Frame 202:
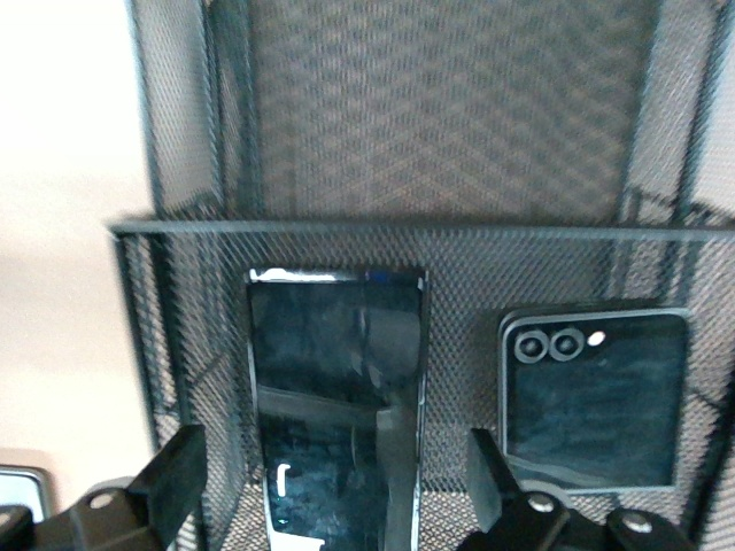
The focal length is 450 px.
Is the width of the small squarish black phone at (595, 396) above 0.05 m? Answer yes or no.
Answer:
yes
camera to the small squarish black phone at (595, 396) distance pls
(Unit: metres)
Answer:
~0.185 m
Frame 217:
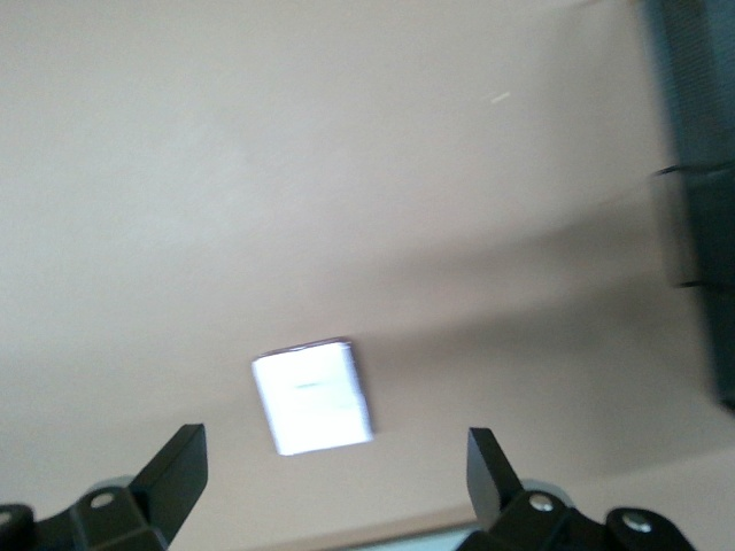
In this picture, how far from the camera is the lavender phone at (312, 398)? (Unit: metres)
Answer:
~0.360 m
